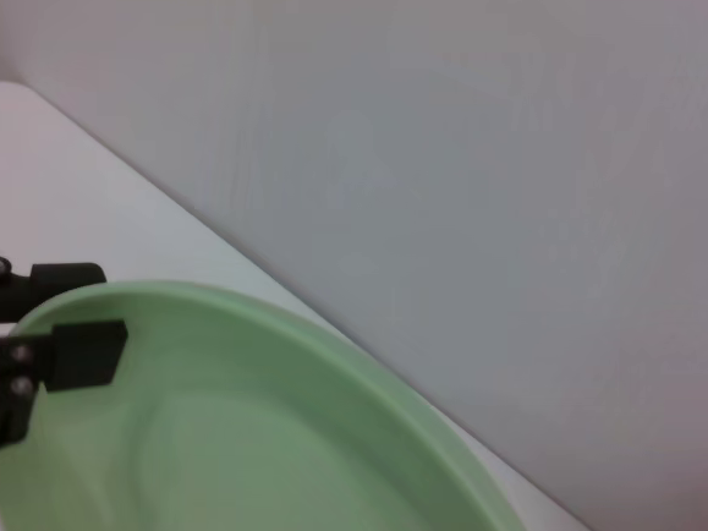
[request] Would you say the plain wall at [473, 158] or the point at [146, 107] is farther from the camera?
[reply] point at [146, 107]
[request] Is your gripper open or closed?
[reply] Nearly closed, around a rim
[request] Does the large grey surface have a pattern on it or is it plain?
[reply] It's plain, with no clear pattern
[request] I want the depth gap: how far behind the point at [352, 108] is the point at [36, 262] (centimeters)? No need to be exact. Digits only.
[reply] 8
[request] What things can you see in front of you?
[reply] I can see a green plate or shallow bowl, black gripper fingers, a white surface and a plain grey surface behind it.
